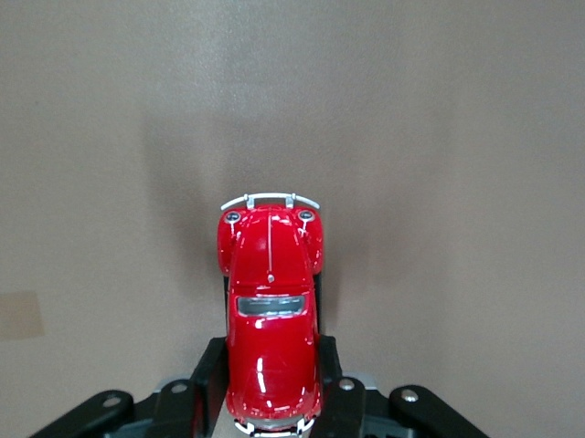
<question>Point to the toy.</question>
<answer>(x=270, y=300)</answer>
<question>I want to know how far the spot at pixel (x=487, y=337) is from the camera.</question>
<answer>17.9 cm.</answer>
